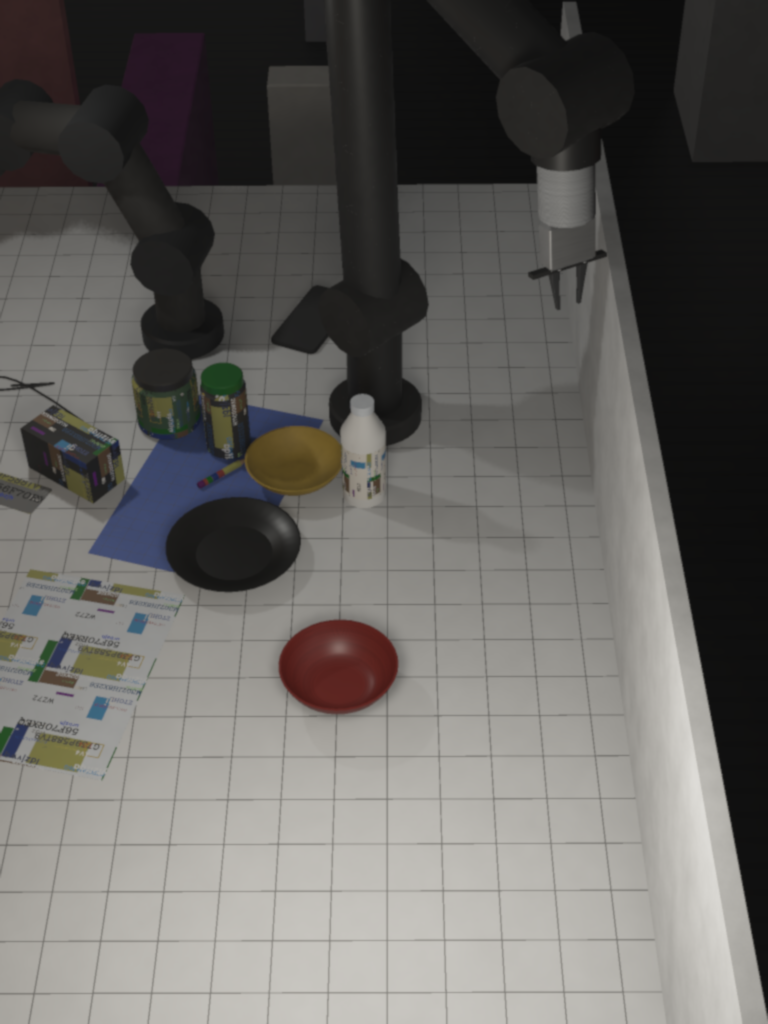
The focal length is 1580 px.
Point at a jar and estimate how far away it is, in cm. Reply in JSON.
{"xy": [166, 394], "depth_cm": 216.4}
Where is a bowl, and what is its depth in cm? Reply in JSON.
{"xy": [338, 666], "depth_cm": 191.3}
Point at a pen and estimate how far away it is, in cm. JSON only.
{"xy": [220, 473], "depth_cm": 215.9}
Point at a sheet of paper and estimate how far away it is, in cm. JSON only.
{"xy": [76, 668], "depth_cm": 191.9}
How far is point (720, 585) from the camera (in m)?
3.21
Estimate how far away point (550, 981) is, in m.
1.61
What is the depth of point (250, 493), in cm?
214.2
